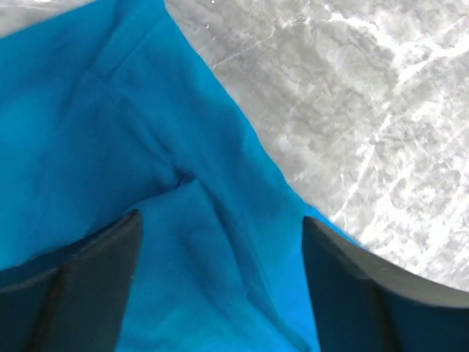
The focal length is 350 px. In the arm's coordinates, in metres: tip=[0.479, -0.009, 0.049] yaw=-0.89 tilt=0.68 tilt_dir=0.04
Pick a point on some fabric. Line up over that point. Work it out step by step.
Fabric: at (91, 117)
Spot straight below the gripper: (200, 200)
Error right in the picture ≈ -0.045 m
Error up in the picture ≈ 0.043 m
Picture right, in the arm's axes = (cos(yaw), sin(yaw)) = (cos(-0.89), sin(-0.89)) = (0.629, -0.777)
Picture up, in the arm's axes = (-sin(yaw), cos(yaw)) = (0.777, 0.629)
Move = error right × picture right + error up × picture up = -0.045 × (0.629, -0.777) + 0.043 × (0.777, 0.629) = (0.005, 0.062) m
Goal = tip + move = (0.479, -0.009) + (0.005, 0.062) = (0.484, 0.053) m
Distance to move = √(0.005² + 0.062²) = 0.062 m
Already lined up (within 0.02 m)? 0.062 ≥ 0.02, so no
